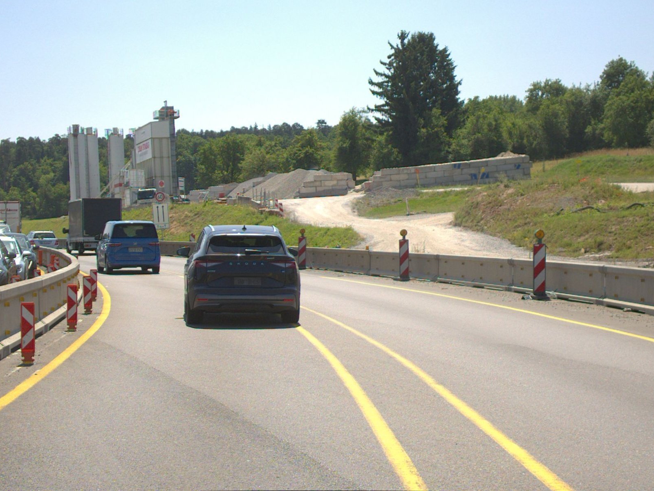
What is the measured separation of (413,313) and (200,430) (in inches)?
593

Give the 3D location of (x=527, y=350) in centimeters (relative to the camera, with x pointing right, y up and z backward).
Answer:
(254, -132, -1779)

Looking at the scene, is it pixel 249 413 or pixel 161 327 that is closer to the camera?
pixel 249 413

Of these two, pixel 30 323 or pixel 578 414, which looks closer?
pixel 578 414

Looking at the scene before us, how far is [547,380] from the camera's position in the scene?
1436cm

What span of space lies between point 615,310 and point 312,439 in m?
16.9

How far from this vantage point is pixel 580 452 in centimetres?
971

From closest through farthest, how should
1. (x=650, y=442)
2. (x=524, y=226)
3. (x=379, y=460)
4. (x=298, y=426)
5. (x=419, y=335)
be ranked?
(x=379, y=460), (x=650, y=442), (x=298, y=426), (x=419, y=335), (x=524, y=226)

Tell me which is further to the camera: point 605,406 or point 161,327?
point 161,327

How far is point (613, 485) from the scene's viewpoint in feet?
27.7

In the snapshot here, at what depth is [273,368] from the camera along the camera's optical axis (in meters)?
15.3

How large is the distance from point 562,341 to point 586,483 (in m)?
10.8

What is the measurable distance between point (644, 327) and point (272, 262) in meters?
5.80

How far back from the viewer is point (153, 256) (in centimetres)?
4828

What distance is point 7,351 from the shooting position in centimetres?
1594

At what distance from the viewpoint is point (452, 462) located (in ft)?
30.5

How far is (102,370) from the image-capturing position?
15.3 m

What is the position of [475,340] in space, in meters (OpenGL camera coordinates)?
(2.05, -1.29, -19.29)

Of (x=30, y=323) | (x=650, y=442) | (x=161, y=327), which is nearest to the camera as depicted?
(x=650, y=442)

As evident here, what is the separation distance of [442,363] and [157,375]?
3339 mm

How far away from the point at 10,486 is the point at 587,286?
2220 centimetres

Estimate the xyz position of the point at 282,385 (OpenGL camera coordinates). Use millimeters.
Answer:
(-437, -1369, -13782)

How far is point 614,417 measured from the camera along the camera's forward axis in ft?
38.1
